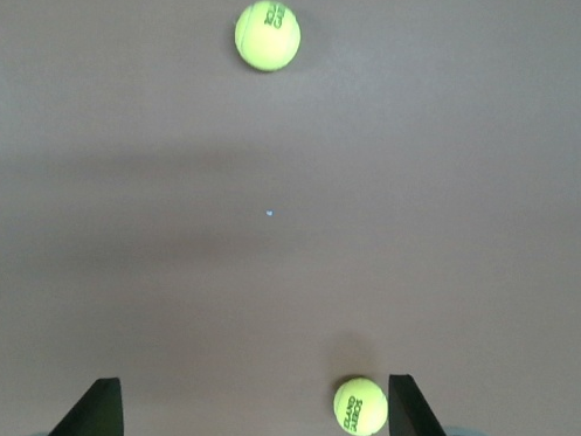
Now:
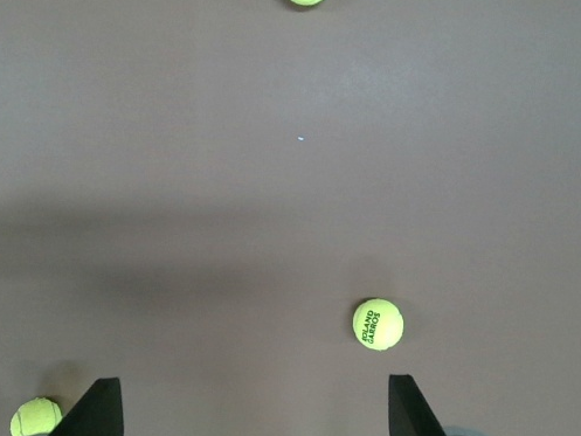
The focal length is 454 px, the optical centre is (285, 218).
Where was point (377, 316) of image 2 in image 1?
[359, 403]
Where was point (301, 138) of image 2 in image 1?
[269, 212]
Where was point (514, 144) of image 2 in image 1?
[501, 209]
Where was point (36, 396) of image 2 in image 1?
out of view
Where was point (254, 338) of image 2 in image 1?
[228, 421]
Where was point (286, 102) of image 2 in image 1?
[252, 174]
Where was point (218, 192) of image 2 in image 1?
[180, 273]
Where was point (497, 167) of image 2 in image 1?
[483, 234]
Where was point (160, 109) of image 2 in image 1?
[109, 186]
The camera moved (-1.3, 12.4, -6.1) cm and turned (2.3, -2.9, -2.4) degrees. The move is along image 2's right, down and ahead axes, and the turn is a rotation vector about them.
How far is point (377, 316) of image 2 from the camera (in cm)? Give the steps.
In image 1: (359, 403)
Lens distortion: small
Without the rotation = (359, 403) rotated by (-2.3, 2.9, 2.4) degrees = (376, 430)
Shift in y = 430 - 316 = 114 px
Pixels from centre = 430 - 218 = 212 px
Depth = (focal length × move down - pixels from centre × move ahead) / shift = (454 × 12.4 - 212 × (-6.1)) / 114 = (5629.6 - (-1293.2)) / 114 = 6922.8 / 114 = 60.7 cm
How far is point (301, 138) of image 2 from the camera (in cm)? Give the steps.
In image 1: (269, 212)
Lens distortion: small
Without the rotation = (269, 212) rotated by (-2.3, 2.9, 2.4) degrees = (292, 230)
Shift in y = 230 - 138 = 92 px
Pixels from centre = 230 - 218 = 12 px
Depth = (focal length × move down - pixels from centre × move ahead) / shift = (454 × 12.4 - 12 × (-6.1)) / 92 = (5629.6 - (-73.2)) / 92 = 5702.8 / 92 = 62.0 cm
